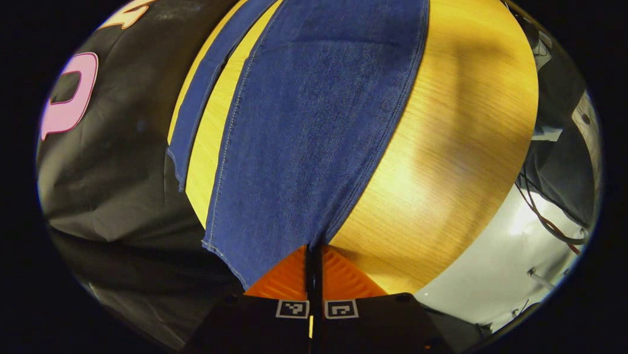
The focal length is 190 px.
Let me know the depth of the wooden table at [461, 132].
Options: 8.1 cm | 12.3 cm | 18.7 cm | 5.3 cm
8.1 cm
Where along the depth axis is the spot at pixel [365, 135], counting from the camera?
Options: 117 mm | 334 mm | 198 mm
117 mm
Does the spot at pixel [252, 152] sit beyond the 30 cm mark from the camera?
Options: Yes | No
No
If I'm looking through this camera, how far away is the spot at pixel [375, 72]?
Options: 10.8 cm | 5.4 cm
10.8 cm
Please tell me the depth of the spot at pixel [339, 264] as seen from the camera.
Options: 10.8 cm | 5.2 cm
10.8 cm
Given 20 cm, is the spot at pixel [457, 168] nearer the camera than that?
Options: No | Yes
Yes
